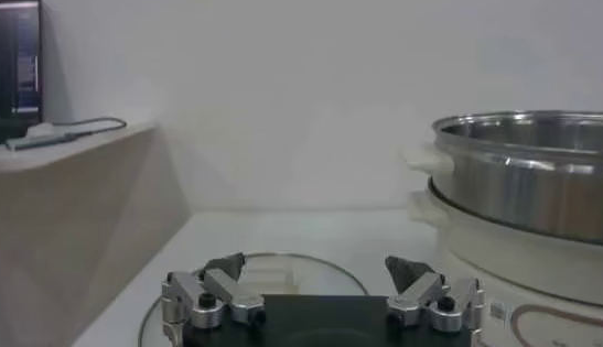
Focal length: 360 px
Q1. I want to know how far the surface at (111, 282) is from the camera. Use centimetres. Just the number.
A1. 82.6

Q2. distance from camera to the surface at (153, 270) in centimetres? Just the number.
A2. 58.8

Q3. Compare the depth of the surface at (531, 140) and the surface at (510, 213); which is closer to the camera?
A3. surface at (510, 213)

